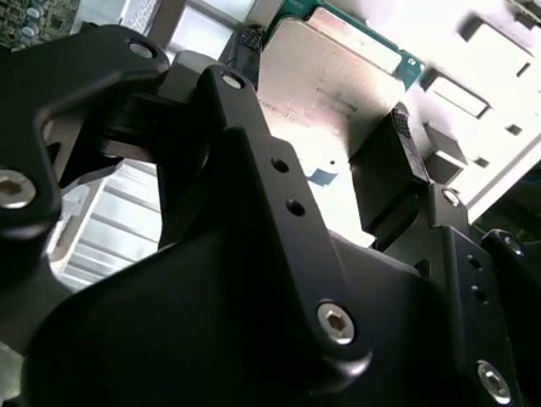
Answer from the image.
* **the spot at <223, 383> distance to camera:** 63 mm
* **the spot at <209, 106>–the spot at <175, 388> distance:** 62 mm
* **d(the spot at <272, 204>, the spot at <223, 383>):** 29 mm
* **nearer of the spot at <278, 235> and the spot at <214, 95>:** the spot at <278, 235>
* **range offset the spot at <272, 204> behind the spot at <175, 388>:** 20 mm
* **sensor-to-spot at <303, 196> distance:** 87 mm
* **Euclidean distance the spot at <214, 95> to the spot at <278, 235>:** 43 mm
